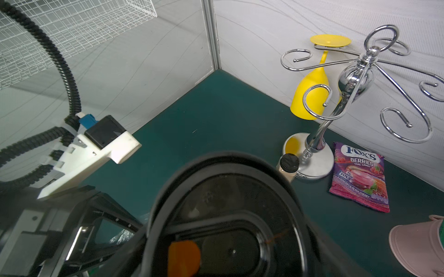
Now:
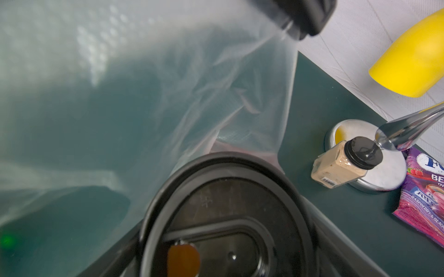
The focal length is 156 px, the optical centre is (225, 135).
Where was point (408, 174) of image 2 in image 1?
[335, 162]
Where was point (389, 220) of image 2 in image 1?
[329, 196]
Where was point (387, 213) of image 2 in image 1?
[327, 192]
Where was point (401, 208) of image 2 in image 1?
[332, 187]
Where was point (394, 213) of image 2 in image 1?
[330, 191]
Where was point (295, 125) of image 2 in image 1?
[259, 147]
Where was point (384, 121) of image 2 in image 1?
[321, 126]
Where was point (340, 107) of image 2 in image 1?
[289, 124]
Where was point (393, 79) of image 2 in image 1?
[300, 112]
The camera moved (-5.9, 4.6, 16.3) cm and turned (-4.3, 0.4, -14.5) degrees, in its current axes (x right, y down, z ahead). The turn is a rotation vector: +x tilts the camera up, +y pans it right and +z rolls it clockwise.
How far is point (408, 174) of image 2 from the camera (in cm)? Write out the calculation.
In image 1: (335, 162)
Lens distortion: small
Corrected for the turn = (335, 162) rotated by (4.3, -0.4, 14.5) degrees = (323, 176)
Disparity in x = 323 - 408 = -85 px
Pixels from centre = 323 - 225 = 98 px
Depth = (focal length * move right - pixels from centre * move ahead) / disparity = (156 * (-5.9) - 98 * 16.3) / (-85) = (-920.4 - 1597.4) / (-85) = -2517.8 / (-85) = 29.6 cm
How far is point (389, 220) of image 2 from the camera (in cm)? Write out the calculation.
In image 1: (329, 196)
Lens distortion: small, but non-square pixels can throw off triangulation
Depth ≈ 27.9 cm
